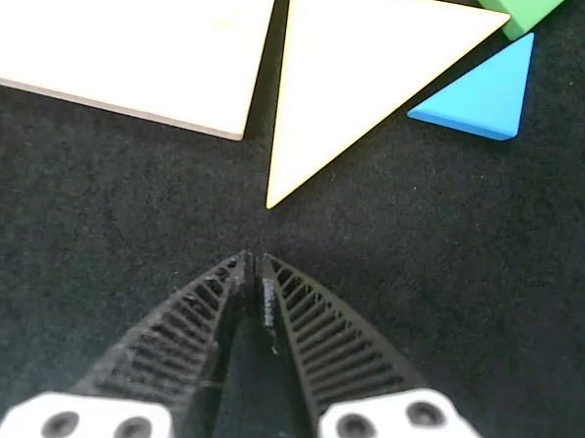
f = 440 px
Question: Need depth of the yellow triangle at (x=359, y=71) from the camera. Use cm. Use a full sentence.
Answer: The yellow triangle at (x=359, y=71) lies at roughly 13.4 centimeters from the camera.

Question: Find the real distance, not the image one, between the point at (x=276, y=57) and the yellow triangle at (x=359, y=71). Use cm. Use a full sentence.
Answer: The distance separating the point at (x=276, y=57) and the yellow triangle at (x=359, y=71) is roughly 2.6 centimeters.

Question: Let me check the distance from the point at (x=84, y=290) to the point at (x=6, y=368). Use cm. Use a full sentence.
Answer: The distance of the point at (x=84, y=290) from the point at (x=6, y=368) is about 3.1 centimeters.

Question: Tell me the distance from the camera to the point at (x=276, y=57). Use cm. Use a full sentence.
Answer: The range from the camera to the point at (x=276, y=57) is 13.9 centimeters.

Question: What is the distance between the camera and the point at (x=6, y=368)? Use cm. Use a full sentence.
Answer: The point at (x=6, y=368) has a depth from the camera of 13.0 centimeters.

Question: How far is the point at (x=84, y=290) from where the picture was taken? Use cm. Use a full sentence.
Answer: The estimated depth of the point at (x=84, y=290) from the camera is 13.3 centimeters.

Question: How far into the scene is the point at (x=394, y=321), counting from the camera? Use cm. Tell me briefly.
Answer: The depth of the point at (x=394, y=321) is 13.9 centimeters.

